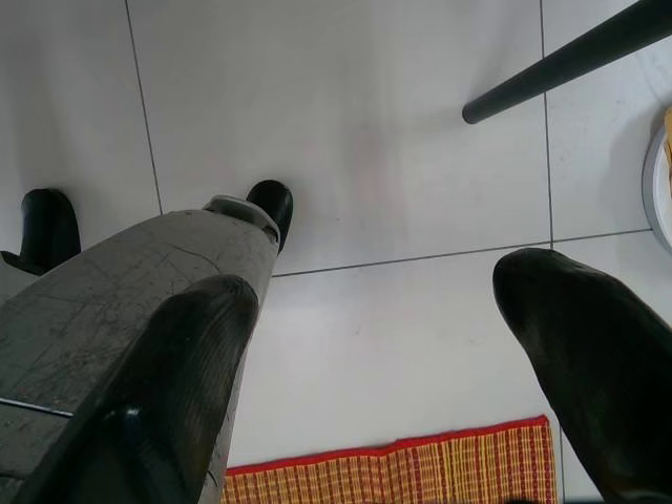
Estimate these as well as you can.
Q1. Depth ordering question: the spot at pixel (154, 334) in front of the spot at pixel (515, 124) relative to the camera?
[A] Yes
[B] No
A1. [A]

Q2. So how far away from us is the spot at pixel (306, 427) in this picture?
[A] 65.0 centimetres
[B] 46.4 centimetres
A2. [A]

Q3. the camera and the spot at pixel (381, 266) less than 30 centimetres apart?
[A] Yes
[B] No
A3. [B]

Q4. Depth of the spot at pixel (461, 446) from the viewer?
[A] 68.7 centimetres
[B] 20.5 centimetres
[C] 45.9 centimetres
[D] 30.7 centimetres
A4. [A]

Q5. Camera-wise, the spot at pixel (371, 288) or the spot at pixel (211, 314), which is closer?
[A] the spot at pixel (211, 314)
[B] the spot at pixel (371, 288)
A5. [A]

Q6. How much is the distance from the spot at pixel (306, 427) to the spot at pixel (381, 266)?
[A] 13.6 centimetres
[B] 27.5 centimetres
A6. [B]

